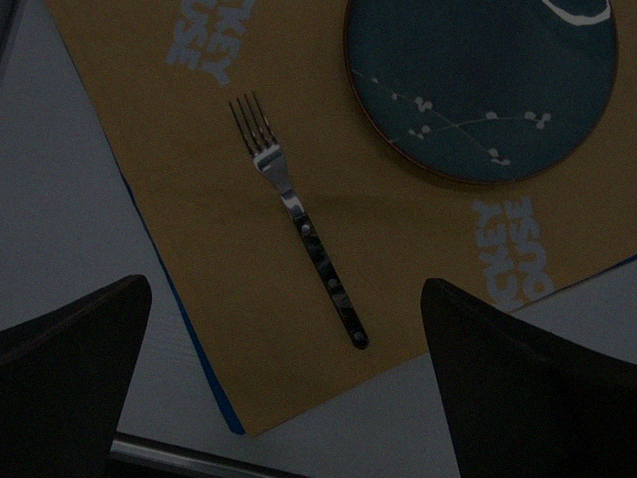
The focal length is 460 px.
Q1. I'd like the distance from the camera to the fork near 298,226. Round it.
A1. 35 cm

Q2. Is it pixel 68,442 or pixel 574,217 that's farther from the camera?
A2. pixel 574,217

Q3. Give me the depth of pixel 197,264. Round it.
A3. 35 cm

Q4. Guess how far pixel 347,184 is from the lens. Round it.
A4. 36 cm

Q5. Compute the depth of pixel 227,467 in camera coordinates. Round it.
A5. 36 cm

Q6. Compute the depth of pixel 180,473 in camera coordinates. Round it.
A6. 35 cm

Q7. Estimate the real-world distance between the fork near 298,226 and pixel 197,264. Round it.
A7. 8 cm

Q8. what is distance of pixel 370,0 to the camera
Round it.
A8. 35 cm

